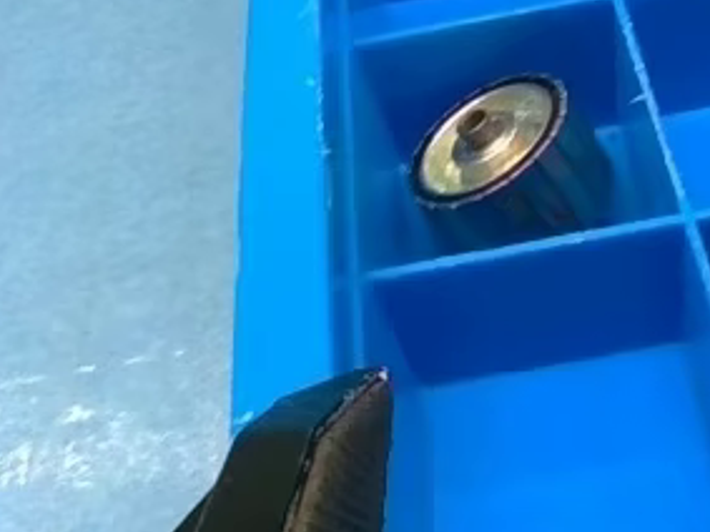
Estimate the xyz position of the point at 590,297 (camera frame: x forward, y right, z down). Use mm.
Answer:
(171, 42, 6)

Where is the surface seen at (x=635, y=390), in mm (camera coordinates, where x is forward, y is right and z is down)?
(179, 52, 23)

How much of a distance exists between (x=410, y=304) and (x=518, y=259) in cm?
2.0

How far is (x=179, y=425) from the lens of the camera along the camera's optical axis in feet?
0.740

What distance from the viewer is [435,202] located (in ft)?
0.610

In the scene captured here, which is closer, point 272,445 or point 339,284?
point 272,445

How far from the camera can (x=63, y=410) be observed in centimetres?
23.6

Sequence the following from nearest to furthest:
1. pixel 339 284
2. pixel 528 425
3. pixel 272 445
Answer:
pixel 272 445, pixel 339 284, pixel 528 425

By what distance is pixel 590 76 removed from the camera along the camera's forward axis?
0.203 meters

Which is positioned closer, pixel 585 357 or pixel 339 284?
pixel 339 284

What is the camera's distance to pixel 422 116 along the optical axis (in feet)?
0.689

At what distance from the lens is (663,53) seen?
20.0 cm

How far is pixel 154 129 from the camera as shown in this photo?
0.284 metres

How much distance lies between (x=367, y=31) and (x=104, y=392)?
101 mm

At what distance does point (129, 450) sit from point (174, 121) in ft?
0.324

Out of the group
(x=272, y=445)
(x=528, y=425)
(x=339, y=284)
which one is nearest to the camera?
(x=272, y=445)

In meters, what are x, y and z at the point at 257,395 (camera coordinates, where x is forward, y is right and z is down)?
(0.134, -0.012, 0.017)

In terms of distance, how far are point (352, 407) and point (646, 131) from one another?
10.9cm

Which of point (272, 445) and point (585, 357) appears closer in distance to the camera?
point (272, 445)

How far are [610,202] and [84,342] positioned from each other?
0.129 meters

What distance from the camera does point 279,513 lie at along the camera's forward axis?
76 mm

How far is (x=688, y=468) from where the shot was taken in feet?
0.550

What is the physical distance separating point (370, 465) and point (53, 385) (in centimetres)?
16.1
